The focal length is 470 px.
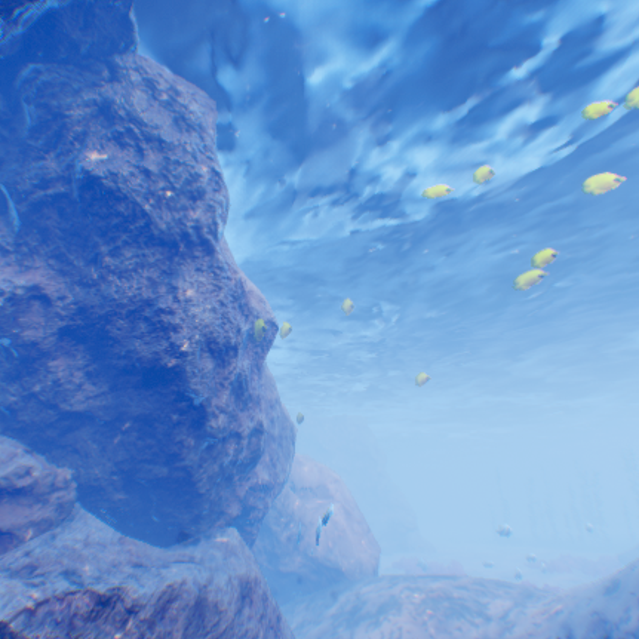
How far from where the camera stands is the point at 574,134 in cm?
1238

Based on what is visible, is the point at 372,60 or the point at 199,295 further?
the point at 372,60

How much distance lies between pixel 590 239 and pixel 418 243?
19.8 feet

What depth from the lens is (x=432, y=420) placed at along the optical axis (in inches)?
2141

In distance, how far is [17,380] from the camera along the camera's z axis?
27.5 ft

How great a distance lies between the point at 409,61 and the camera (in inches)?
396

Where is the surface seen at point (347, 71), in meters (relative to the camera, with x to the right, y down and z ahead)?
(0.56, -5.20, 10.18)

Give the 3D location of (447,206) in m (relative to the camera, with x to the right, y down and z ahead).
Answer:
(3.89, -3.46, 15.02)

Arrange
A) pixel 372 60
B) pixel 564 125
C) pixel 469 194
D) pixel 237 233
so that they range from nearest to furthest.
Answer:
1. pixel 372 60
2. pixel 564 125
3. pixel 469 194
4. pixel 237 233

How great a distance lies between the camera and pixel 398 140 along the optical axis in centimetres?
1217

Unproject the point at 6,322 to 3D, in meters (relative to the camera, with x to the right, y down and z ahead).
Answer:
(-5.46, 0.06, 7.95)

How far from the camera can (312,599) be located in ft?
52.5

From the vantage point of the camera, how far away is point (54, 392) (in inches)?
339

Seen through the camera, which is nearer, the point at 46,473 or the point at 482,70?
the point at 46,473

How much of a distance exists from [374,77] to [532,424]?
5866 cm

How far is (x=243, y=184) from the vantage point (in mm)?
13432

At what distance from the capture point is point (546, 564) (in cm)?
2956

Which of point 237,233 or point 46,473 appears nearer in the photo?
point 46,473

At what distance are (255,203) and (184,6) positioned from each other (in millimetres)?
6108

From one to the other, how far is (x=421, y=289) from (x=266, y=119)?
1156cm

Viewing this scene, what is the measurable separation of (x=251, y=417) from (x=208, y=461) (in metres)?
1.40

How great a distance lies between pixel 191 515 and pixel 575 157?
1320 centimetres

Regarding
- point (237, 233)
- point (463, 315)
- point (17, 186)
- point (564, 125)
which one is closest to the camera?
point (17, 186)
